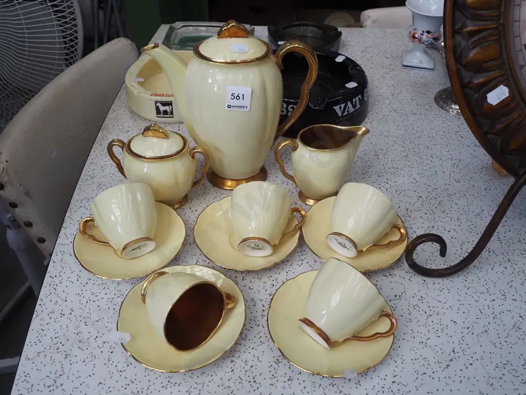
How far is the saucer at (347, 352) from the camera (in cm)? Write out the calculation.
Endpoints: (275, 291), (381, 362)
True size ≈ 12.3 cm
Apparent size = sqrt((381 - 275)^2 + (362 - 291)^2) = 128 px
Focal length ≈ 490 px
Depth = focal length * true size / apparent size = 490 * 12.3 / 128 = 47.1 cm
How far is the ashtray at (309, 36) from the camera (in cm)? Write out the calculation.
Endpoints: (268, 35), (341, 36)
True size ≈ 13.9 cm
Apparent size = sqrt((341 - 268)^2 + (36 - 35)^2) = 73 px
Depth = focal length * true size / apparent size = 490 * 13.9 / 73 = 93.3 cm
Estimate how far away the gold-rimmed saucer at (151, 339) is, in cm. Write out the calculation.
Endpoints: (117, 319), (245, 319)
True size ≈ 12.4 cm
Apparent size = 245 - 117 = 128 px
Depth = focal length * true size / apparent size = 490 * 12.4 / 128 = 47.5 cm
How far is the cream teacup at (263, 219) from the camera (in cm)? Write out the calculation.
Endpoints: (230, 218), (306, 218)
True size ≈ 8.2 cm
Apparent size = 306 - 230 = 76 px
Depth = focal length * true size / apparent size = 490 * 8.2 / 76 = 52.9 cm
